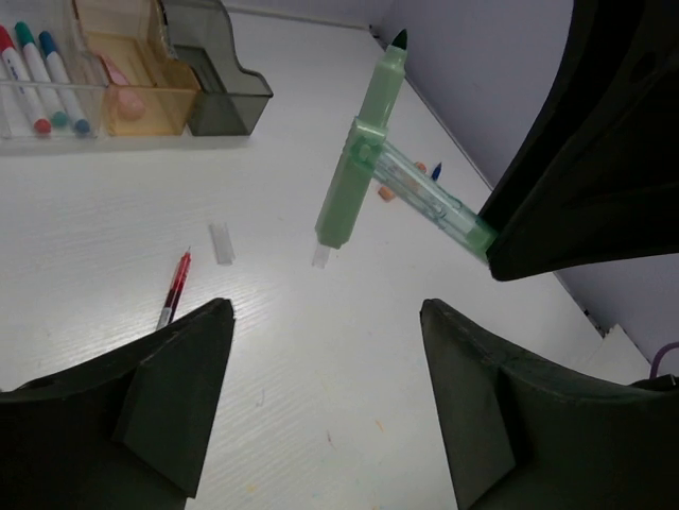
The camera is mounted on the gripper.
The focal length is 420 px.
How far is the spot at pixel <326, 109> from me, looking through this camera?
A. 111.8 centimeters
B. 59.5 centimeters
B.
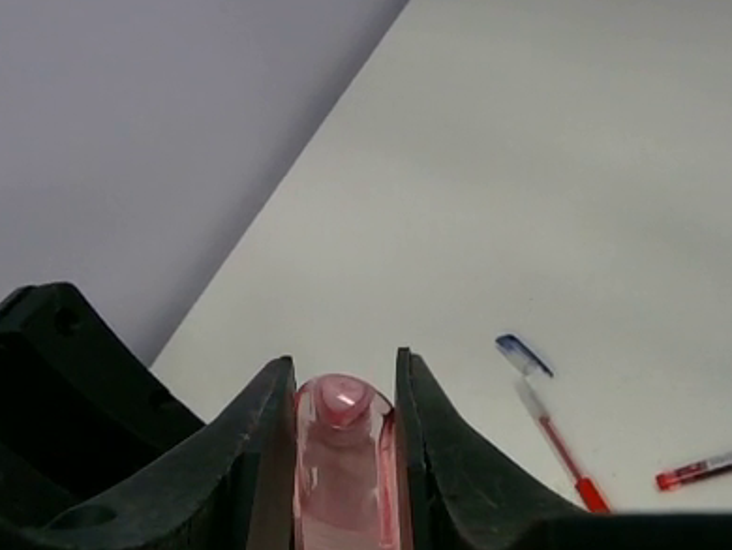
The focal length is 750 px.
How far is the spot at pixel <520, 160> from me, looking through this camera?
A. 369.6 centimeters
B. 57.3 centimeters
C. 106.7 centimeters
D. 198.6 centimeters
B.
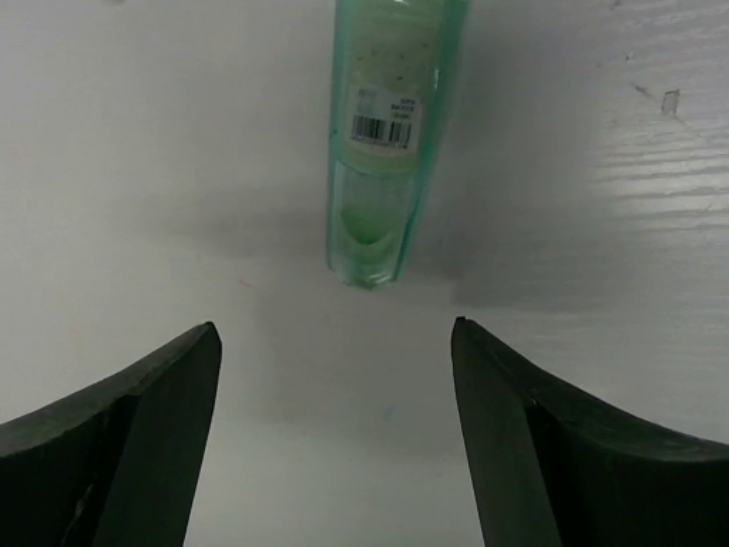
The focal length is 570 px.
How far is the spot at pixel <286, 292> from me, looking through this camera?
A. 39.8 centimeters
B. 26.4 centimeters
C. 17.5 centimeters
C.
